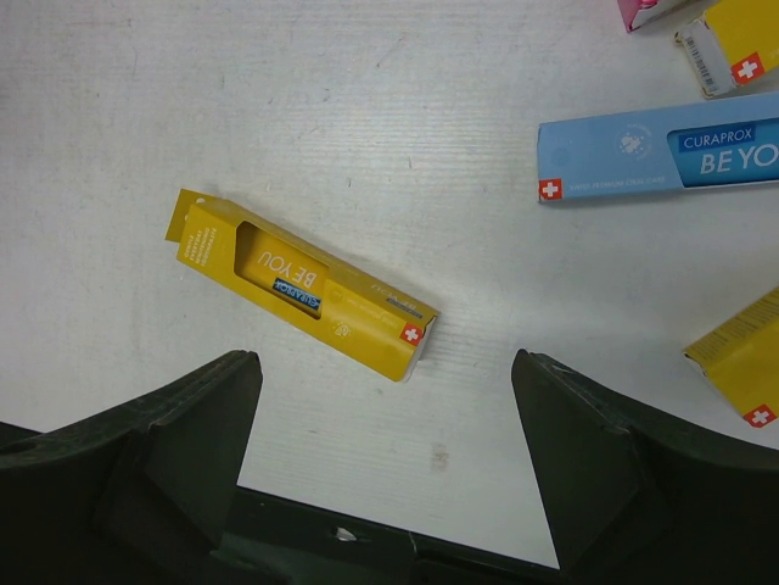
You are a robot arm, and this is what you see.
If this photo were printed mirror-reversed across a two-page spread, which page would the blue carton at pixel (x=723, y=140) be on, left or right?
left
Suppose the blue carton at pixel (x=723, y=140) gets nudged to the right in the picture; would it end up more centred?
no
